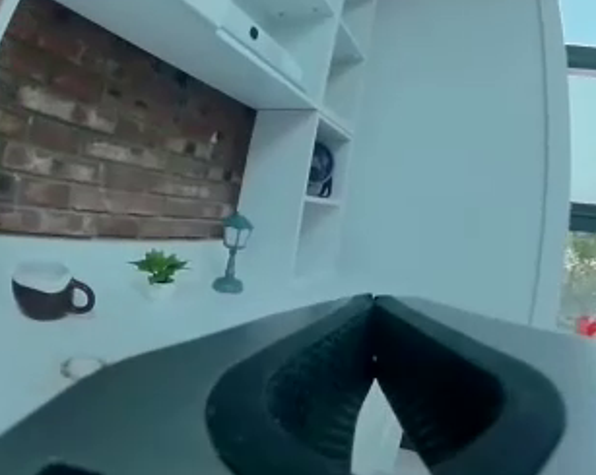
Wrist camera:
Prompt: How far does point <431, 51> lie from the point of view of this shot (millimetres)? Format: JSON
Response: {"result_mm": 971}

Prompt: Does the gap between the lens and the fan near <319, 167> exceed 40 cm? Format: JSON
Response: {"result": true}

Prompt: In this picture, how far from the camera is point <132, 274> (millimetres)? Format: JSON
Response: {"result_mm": 662}

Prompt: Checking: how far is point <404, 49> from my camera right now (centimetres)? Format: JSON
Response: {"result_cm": 102.6}

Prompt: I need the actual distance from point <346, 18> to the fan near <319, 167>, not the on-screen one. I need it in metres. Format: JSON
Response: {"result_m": 0.702}

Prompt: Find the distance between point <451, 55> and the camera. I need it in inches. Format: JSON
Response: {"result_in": 36.8}

